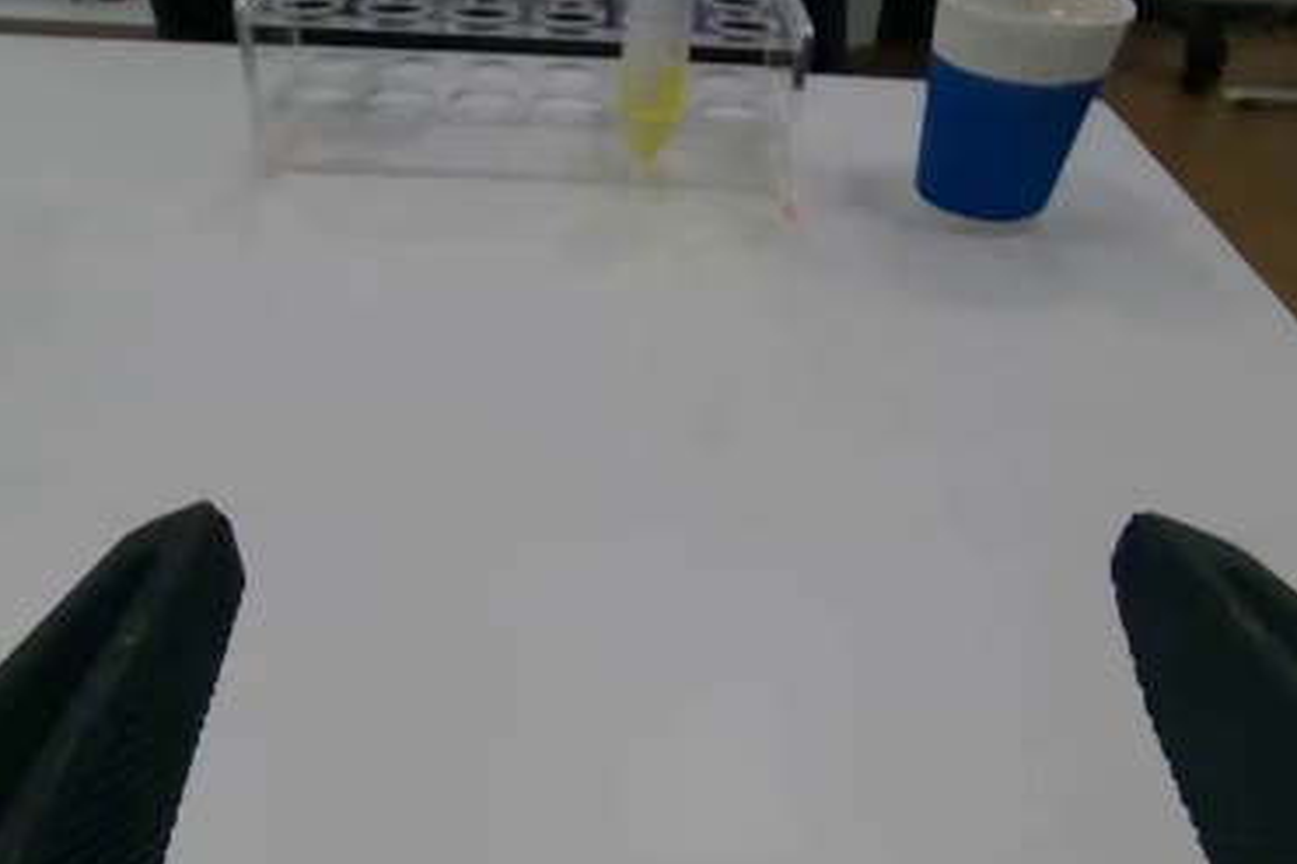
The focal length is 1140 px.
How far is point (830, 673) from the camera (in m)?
0.302
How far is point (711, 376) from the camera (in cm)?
40.4
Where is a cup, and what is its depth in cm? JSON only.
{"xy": [1026, 57], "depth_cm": 44.2}
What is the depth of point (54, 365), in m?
0.393
